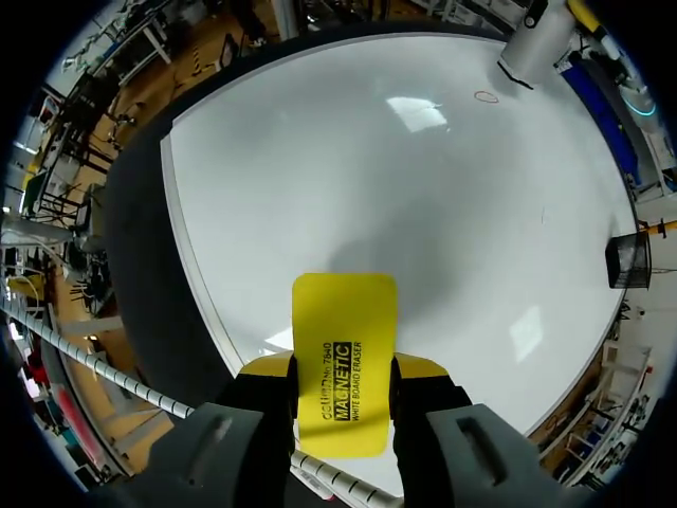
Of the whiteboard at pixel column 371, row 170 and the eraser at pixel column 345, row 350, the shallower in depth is the eraser.
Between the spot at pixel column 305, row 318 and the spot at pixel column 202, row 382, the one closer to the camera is the spot at pixel column 305, row 318.
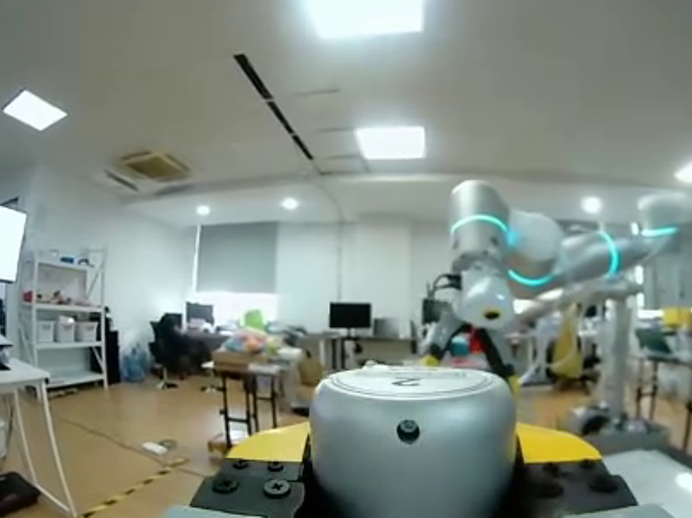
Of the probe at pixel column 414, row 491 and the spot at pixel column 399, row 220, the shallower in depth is the probe at pixel column 414, row 491.
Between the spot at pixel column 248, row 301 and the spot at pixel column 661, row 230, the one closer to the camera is the spot at pixel column 661, row 230.
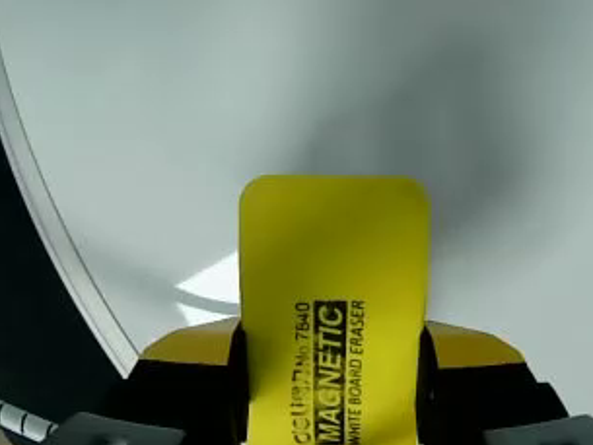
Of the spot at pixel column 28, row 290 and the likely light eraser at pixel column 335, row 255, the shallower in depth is the likely light eraser at pixel column 335, row 255.
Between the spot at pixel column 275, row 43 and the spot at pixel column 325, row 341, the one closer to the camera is the spot at pixel column 325, row 341.
